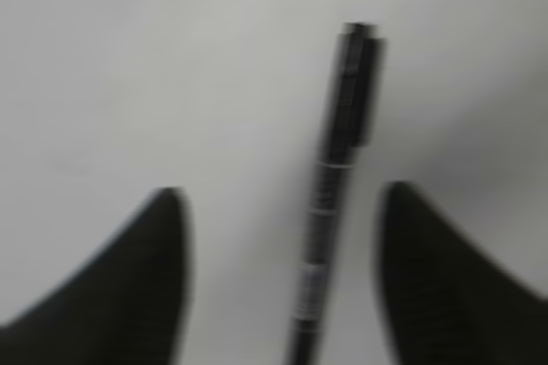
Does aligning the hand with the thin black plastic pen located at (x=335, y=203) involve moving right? Yes.
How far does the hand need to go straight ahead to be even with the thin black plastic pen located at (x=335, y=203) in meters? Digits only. 0.076
